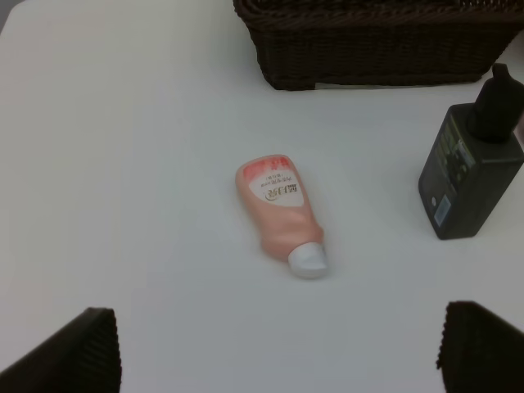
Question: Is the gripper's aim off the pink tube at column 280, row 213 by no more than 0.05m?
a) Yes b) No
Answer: b) No

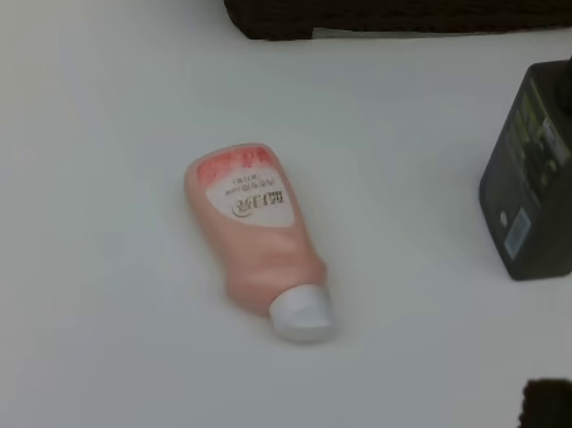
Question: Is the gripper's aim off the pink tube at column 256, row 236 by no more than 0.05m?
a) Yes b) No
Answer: b) No

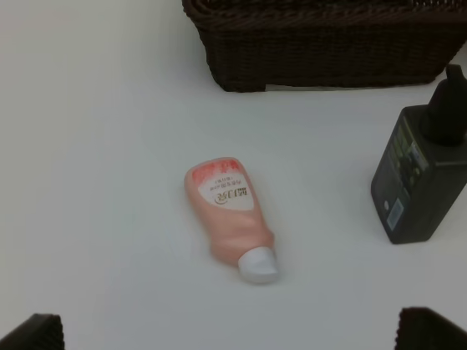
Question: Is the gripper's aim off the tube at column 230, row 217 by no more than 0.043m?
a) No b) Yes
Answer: a) No

